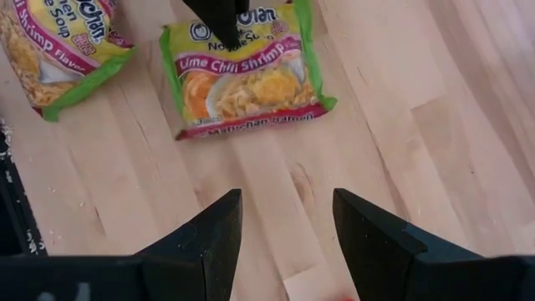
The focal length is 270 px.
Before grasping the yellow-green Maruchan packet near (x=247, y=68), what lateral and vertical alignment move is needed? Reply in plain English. I'd say 27 mm to the left and 42 mm up.
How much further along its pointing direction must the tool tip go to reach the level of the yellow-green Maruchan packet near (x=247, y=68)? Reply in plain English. Approximately 152 mm.
